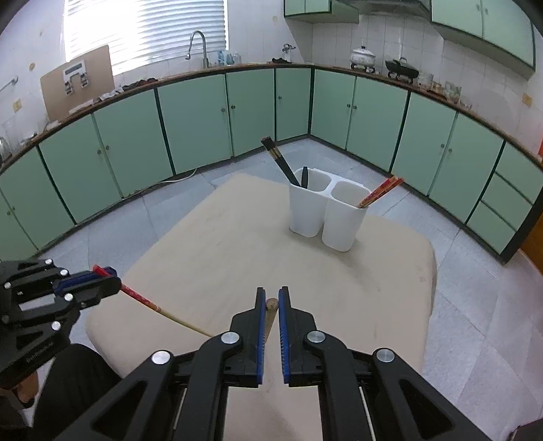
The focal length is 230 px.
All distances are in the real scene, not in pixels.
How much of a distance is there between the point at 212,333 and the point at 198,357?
288 mm

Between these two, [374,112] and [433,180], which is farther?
[374,112]

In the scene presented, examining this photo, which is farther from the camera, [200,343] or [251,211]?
[251,211]

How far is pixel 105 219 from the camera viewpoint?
1.292 meters

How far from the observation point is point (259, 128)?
1777 mm

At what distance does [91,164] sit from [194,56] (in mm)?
1259

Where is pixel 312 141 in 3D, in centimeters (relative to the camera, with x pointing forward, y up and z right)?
(216.0, 80.3, 41.2)

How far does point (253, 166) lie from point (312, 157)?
52.7cm

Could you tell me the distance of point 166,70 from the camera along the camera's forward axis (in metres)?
1.456

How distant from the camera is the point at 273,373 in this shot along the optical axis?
0.268m

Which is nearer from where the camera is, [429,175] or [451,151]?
[451,151]

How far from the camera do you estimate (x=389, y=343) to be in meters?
0.288

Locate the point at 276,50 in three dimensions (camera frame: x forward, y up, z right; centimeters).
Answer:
(190.4, 183.1, 5.8)

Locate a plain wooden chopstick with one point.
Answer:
(270,318)

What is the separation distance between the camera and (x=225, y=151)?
66.61 inches

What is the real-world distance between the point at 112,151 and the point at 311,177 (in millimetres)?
1381

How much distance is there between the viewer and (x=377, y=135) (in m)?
1.551

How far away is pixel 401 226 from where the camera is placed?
0.495 m
